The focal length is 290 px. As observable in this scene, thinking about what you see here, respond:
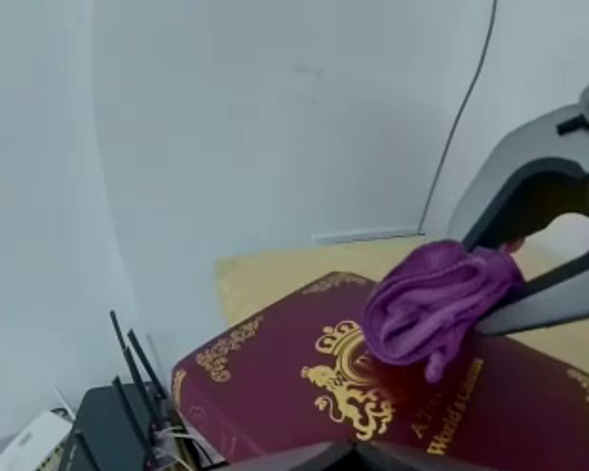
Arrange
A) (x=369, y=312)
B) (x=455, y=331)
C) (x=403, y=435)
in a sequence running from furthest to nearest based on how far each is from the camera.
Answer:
(x=369, y=312) > (x=455, y=331) > (x=403, y=435)

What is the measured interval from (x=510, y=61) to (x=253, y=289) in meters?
0.70

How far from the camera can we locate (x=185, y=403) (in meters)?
0.13

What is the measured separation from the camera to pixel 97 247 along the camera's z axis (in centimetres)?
50.0

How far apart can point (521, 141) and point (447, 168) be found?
1.827 feet

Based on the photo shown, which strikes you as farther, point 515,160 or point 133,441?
point 133,441

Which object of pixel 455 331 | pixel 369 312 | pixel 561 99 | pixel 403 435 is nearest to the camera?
pixel 403 435

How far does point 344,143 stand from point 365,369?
45.8 cm

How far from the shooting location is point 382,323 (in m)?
0.14

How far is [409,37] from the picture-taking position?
0.48 metres

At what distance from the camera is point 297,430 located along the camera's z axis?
10.3 centimetres

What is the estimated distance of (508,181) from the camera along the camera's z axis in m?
0.12

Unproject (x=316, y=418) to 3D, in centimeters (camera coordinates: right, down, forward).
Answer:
(0.7, 7.9, 10.8)

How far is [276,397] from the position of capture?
0.12m

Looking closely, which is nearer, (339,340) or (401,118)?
(339,340)

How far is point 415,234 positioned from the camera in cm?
64.4

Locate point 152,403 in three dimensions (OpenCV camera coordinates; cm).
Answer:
(-30.7, 32.7, 51.1)

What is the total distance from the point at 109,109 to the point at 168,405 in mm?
584

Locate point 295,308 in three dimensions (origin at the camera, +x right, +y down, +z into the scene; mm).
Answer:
(0, 48, 186)

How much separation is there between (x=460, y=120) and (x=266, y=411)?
2.270ft

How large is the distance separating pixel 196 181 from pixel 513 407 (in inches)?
18.91

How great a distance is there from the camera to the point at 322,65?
0.46 m

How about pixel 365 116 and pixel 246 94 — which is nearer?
pixel 246 94
